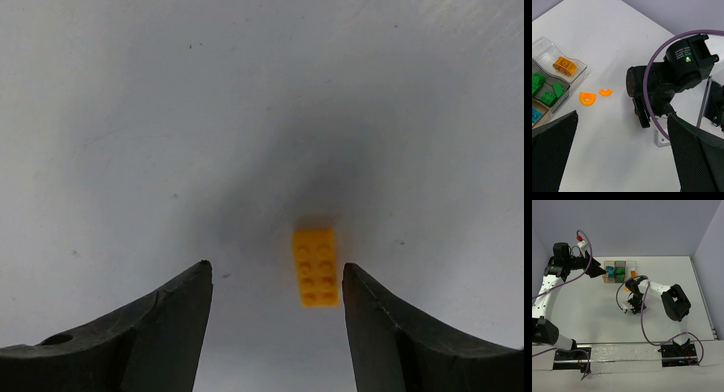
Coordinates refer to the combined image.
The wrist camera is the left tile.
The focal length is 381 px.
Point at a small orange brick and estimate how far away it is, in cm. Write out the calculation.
Position in the image: (316, 266)
Opposite edges: (294, 268), (337, 265)
Apparent size = √((337 − 294)² + (268 − 265)²) = 43 px
Actual size ≈ 1.7 cm
Distance from the camera = focal length × actual size ÷ apparent size = 381 × 1.7 ÷ 43 = 15.1 cm
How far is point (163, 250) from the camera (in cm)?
16.3
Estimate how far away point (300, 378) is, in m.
0.201
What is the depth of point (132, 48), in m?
0.119
